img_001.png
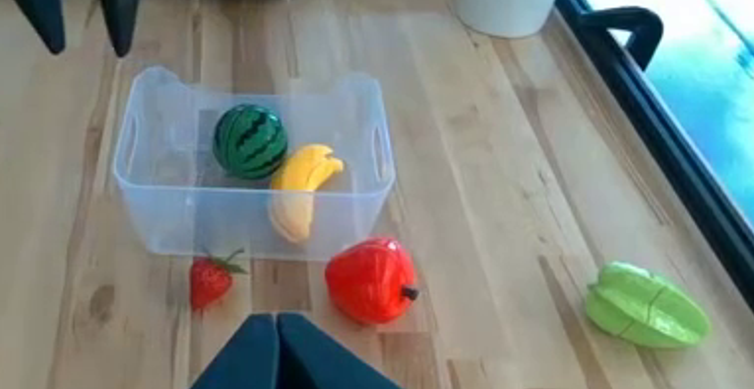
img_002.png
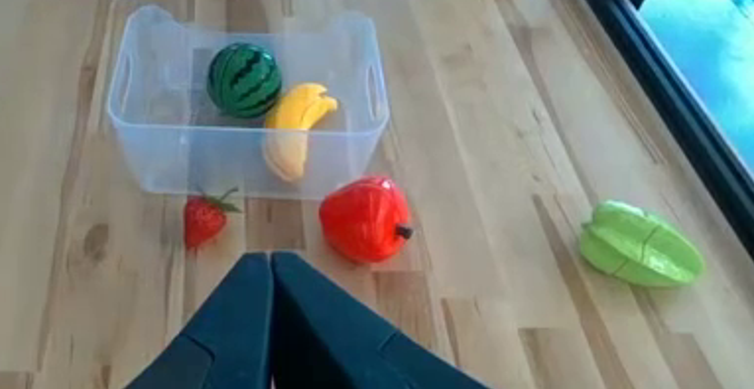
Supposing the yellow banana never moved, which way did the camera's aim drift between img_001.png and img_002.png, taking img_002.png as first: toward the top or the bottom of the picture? the top
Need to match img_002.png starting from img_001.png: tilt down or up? down
